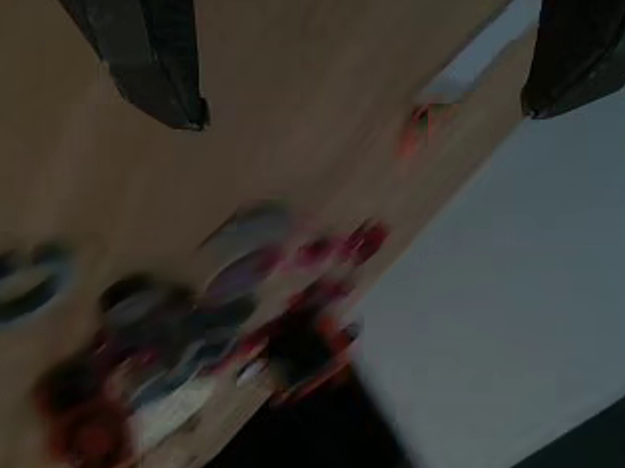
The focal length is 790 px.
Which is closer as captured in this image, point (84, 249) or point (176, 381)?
point (84, 249)

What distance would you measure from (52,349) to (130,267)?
102 mm

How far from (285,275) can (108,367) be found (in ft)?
0.58

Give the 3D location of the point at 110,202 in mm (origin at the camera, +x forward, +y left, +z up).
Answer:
(438, 112, 18)

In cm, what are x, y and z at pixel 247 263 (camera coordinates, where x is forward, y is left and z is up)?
(62.0, 5.1, -2.3)

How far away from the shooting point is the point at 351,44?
1.443ft

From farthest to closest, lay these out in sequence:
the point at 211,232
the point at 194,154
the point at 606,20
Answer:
the point at 211,232
the point at 194,154
the point at 606,20

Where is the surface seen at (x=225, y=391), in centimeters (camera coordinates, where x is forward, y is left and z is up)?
(97.9, 10.7, -19.3)

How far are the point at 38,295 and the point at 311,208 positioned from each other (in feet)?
0.75

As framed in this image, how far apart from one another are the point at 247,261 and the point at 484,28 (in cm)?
24.9

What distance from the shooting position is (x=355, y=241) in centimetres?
75.6

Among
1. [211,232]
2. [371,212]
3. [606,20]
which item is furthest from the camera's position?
[371,212]

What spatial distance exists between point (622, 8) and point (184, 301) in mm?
555

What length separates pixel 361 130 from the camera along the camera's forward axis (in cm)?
54.8

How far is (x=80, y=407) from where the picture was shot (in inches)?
24.32

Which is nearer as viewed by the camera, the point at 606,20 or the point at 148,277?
the point at 606,20

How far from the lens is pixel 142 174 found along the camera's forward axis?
1.418ft

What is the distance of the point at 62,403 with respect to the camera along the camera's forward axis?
623 mm

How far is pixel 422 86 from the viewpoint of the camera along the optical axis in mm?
542

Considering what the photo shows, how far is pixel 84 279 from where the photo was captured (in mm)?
505

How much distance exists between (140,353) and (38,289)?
189mm

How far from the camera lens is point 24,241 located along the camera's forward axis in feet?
1.38

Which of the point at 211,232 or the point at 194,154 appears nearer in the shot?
the point at 194,154
